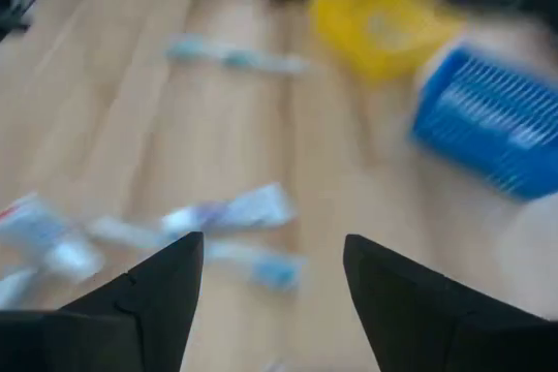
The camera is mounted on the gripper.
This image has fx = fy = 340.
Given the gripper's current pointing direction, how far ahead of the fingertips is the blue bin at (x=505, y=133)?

180 millimetres

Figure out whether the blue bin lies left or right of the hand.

right

